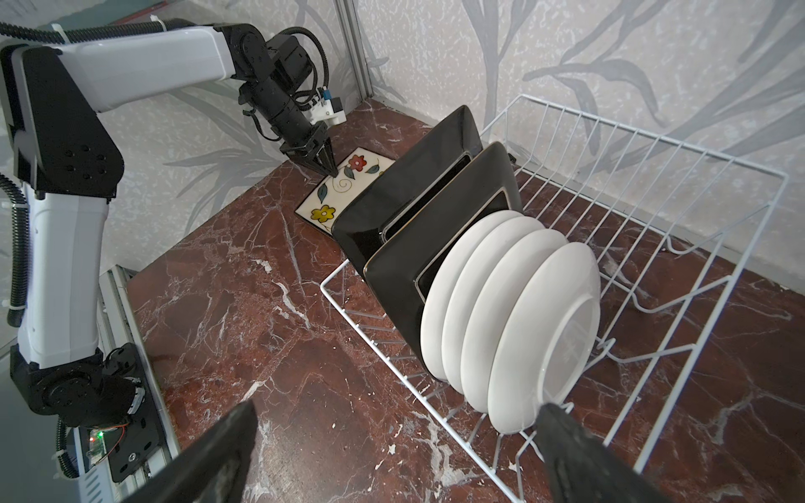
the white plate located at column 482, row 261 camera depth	0.262 m
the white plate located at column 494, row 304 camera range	0.246 m
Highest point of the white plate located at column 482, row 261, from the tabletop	0.184 m
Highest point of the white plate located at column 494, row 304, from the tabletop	0.184 m
